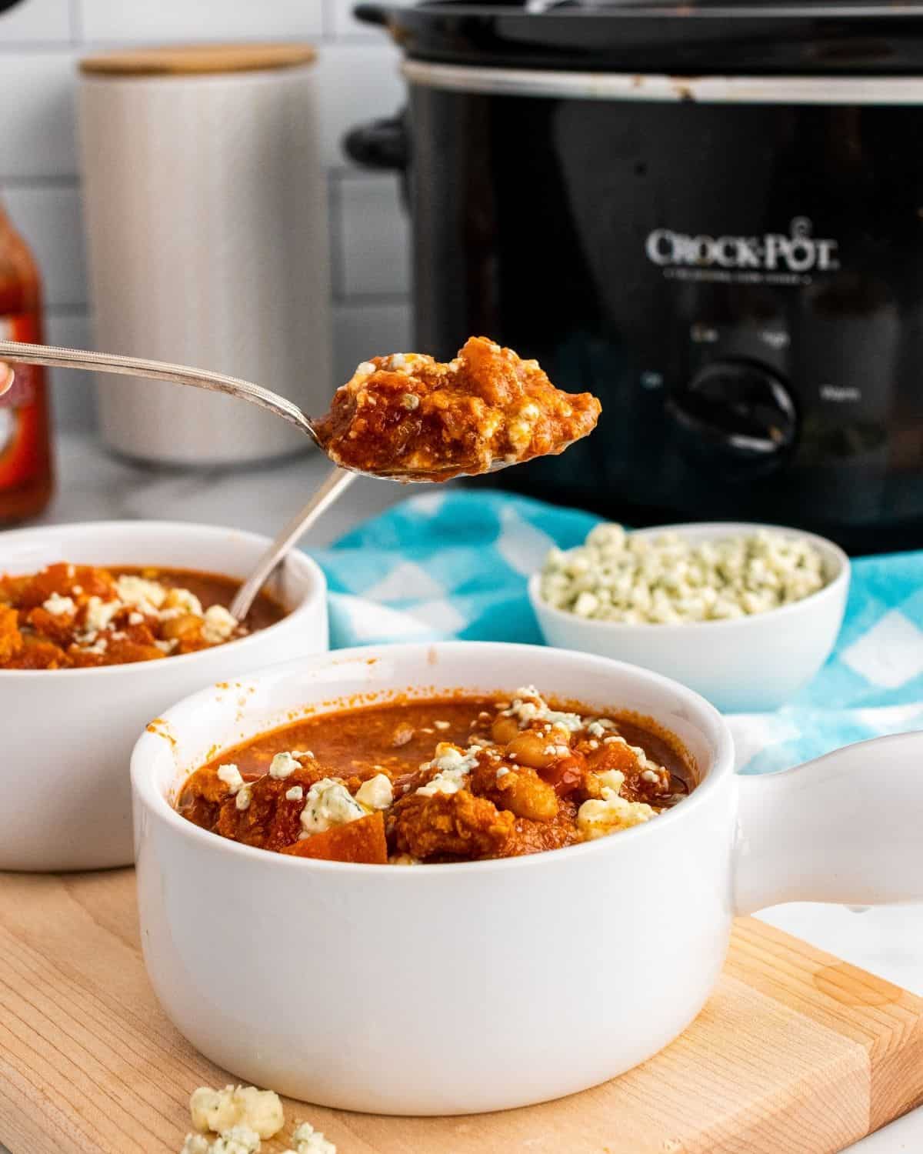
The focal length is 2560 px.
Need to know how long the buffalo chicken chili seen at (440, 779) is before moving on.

126 millimetres

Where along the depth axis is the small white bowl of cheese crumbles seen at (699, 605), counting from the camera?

779 millimetres

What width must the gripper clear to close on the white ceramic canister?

94 millimetres

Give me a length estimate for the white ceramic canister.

166 millimetres

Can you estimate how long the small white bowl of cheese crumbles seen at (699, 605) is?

97 millimetres

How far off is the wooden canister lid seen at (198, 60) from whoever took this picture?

984 millimetres

